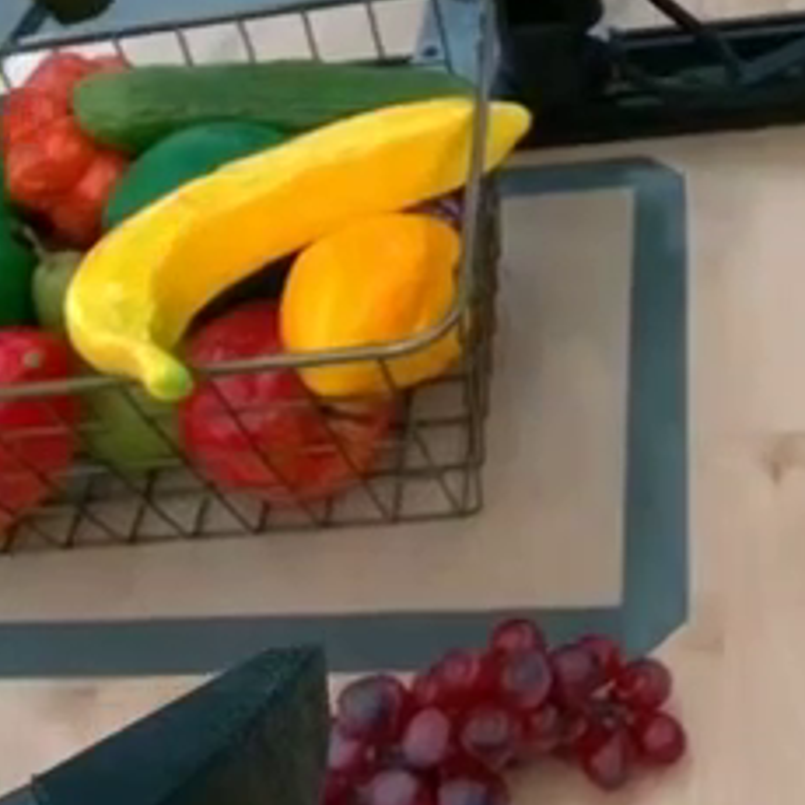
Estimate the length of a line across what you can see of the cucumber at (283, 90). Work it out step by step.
True size ≈ 14.0 cm
Edges: (79, 117), (443, 70)
Size in pixels = √((443 - 79)² + (117 - 70)²) = 367 px
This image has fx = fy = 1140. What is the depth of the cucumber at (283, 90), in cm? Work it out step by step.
Depth = focal length × true size / size in pixels = 1140 × 14.0 / 367 = 43.5 cm
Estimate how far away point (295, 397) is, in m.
0.40
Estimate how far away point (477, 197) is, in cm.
38.0
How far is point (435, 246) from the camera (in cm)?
38.6
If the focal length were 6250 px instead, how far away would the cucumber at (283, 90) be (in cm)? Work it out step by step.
Depth = focal length × true size / size in pixels = 6250 × 14.0 / 367 = 238.4 cm
